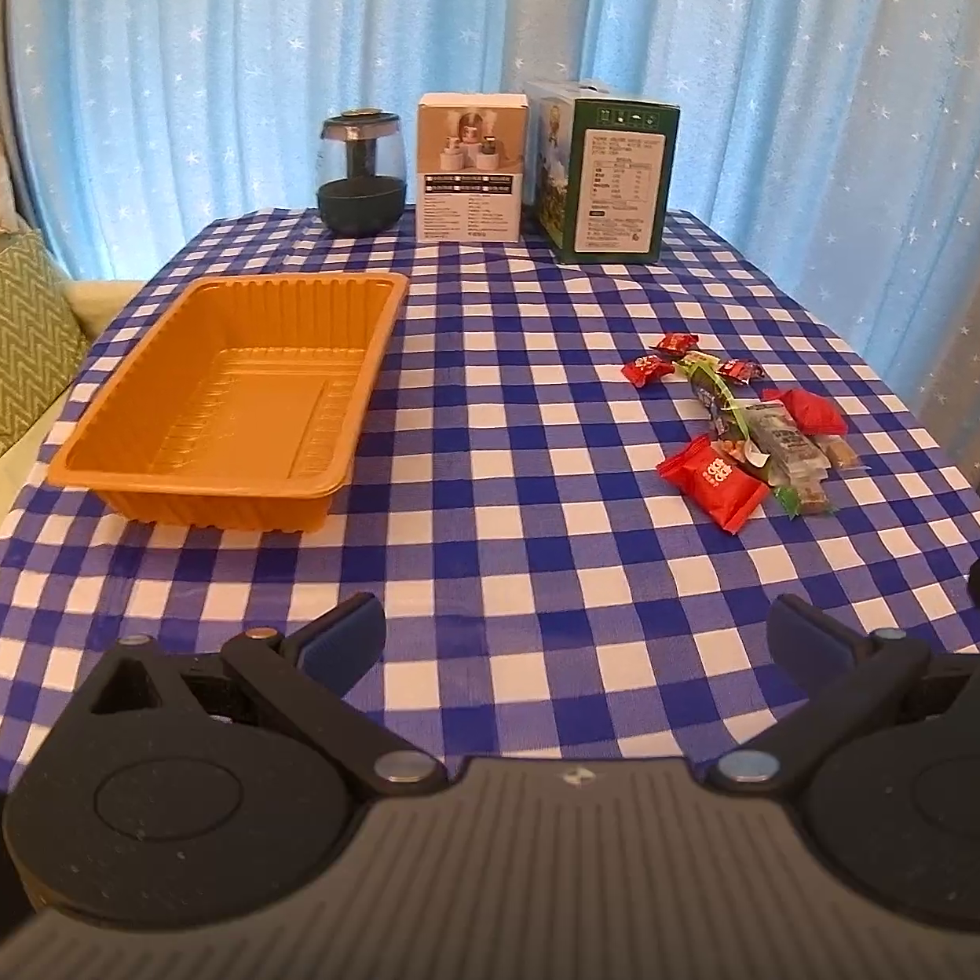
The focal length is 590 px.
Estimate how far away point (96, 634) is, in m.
0.247
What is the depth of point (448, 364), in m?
0.489
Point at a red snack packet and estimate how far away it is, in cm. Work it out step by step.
Position in the image: (700, 471)
Endpoints: (678, 453), (751, 512)
Size in pixels = √((751 − 678)² + (512 − 453)²) = 94 px
True size ≈ 6.4 cm
Distance = focal length × true size ÷ size in pixels = 590 × 6.4 ÷ 94 = 40.2 cm
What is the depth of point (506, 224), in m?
0.698
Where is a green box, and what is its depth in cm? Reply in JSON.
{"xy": [603, 148], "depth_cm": 58.3}
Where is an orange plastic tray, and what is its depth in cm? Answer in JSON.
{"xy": [228, 422], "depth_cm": 40.3}
